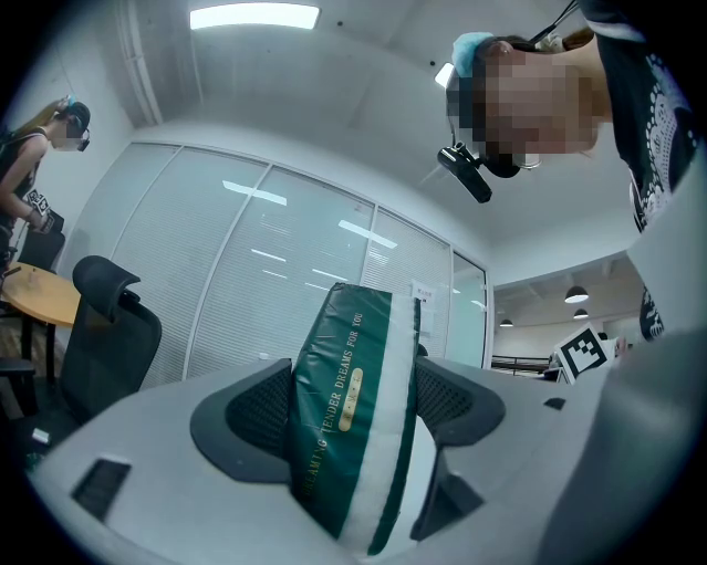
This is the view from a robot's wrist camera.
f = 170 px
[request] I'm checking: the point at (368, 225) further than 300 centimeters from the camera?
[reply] No.
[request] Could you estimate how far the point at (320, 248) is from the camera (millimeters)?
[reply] 1260
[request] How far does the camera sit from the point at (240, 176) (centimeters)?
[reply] 111.7
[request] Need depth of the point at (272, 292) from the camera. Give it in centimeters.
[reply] 106.9
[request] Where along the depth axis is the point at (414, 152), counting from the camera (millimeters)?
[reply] 1858
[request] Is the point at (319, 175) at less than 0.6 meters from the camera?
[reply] No.
